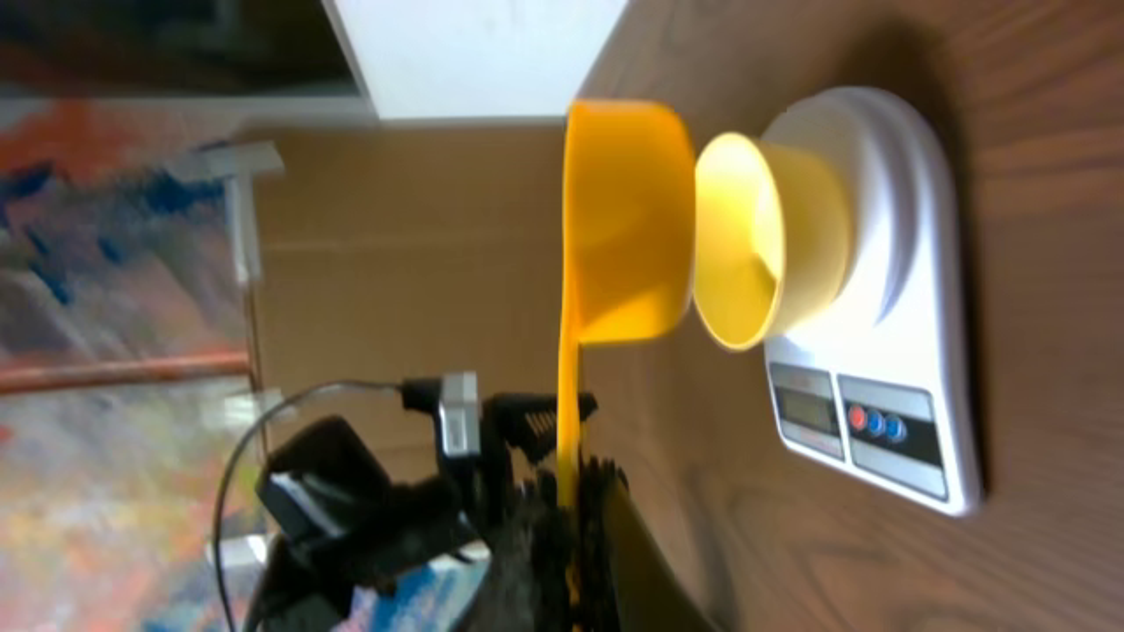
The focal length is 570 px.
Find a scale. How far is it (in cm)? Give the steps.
Position in the image: (868, 366)
Opposite edges: (842, 88), (878, 484)
Span in pixels = sqrt((878 - 842)^2 + (484 - 88)^2) = 398 px
Physical span: about 21.5 cm
Distance from the camera = focal length * physical span / span in pixels = 570 * 21.5 / 398 = 30.8 cm
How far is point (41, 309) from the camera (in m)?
0.938
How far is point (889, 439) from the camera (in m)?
0.298
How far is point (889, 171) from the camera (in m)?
0.261
